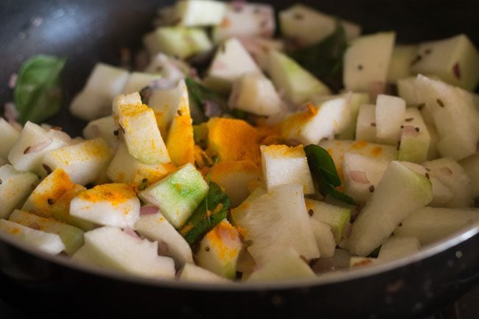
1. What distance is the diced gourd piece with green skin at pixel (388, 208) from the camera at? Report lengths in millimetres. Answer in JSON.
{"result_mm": 353}
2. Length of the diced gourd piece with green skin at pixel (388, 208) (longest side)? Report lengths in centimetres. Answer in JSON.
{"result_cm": 4}
